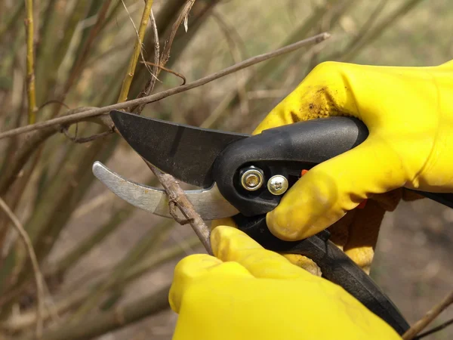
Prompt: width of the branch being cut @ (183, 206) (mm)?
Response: 10

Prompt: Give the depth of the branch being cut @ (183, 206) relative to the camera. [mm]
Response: 366

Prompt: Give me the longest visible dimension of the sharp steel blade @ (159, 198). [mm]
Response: 71

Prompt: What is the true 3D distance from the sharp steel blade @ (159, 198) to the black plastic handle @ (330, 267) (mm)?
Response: 91

